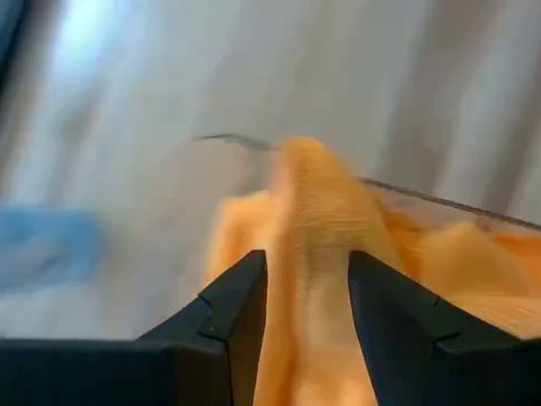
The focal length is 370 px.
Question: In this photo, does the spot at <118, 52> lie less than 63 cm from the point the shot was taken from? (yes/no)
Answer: Yes

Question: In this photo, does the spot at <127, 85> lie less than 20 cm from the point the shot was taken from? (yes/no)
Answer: No

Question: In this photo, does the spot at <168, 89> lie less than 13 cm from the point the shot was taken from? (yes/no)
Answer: No

